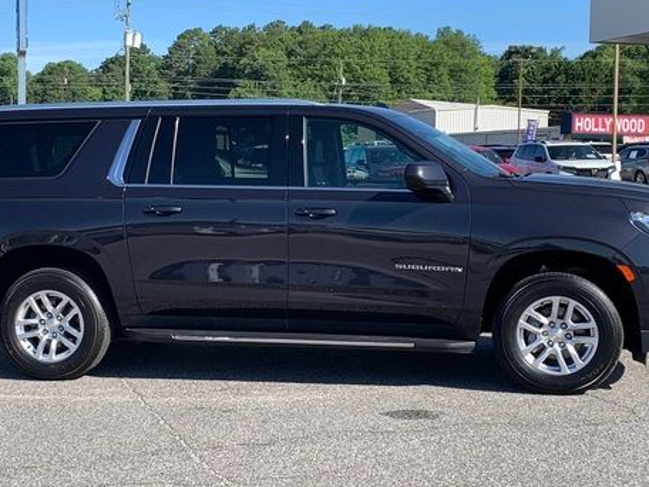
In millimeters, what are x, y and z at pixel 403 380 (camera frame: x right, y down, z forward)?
(565, 983, 6952)

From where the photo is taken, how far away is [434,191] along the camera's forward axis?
20.9 ft

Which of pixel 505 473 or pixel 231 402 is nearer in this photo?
pixel 505 473

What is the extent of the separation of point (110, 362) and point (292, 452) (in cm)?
280

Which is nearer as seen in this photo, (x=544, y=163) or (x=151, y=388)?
(x=151, y=388)

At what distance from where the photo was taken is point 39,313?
6904 mm

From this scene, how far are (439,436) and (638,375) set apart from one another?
2.22m

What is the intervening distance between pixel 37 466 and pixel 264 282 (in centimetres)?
207

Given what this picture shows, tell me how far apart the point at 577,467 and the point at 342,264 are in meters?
2.12

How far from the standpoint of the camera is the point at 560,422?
19.4 ft

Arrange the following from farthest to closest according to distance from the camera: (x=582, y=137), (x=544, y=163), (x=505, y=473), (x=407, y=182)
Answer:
(x=582, y=137)
(x=544, y=163)
(x=407, y=182)
(x=505, y=473)

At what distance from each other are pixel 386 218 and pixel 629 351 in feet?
7.26

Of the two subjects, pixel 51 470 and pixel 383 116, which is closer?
pixel 51 470

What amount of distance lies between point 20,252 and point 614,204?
415cm

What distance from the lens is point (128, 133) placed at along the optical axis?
22.6 ft

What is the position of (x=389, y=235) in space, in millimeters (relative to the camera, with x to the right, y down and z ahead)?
(429, -52, 6429)

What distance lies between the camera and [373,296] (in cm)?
650

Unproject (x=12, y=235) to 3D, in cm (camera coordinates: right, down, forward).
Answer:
(-221, -6, 681)

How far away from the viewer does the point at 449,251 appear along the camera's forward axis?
21.0 feet

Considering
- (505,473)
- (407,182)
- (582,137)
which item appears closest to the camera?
(505,473)

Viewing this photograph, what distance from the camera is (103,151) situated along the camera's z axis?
6858 mm

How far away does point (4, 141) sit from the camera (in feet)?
23.1

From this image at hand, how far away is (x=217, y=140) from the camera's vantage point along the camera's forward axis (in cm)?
678
